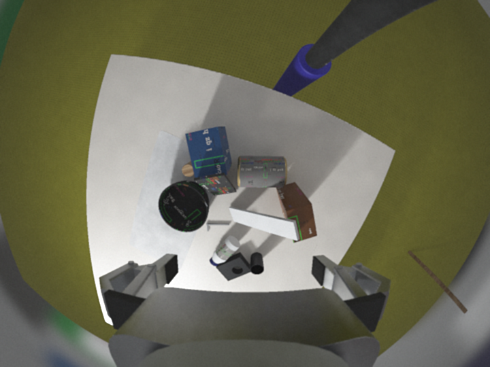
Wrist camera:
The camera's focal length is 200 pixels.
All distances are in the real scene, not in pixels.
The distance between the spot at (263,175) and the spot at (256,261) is 26 centimetres.
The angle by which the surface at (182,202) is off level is 0 degrees.
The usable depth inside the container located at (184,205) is 5 centimetres.
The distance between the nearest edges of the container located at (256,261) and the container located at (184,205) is 18 centimetres.
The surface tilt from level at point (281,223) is 49 degrees.
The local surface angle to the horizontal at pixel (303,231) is 0 degrees.
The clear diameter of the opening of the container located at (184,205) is 13 centimetres.
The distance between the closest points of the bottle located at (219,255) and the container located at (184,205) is 8 centimetres.
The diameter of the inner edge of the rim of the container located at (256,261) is 4 centimetres.
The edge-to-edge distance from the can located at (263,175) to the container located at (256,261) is 22 centimetres.
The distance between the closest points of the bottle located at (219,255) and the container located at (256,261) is 5 centimetres.
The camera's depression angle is 73 degrees.
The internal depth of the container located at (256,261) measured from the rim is 5 centimetres.
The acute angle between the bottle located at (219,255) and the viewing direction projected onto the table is 36 degrees.
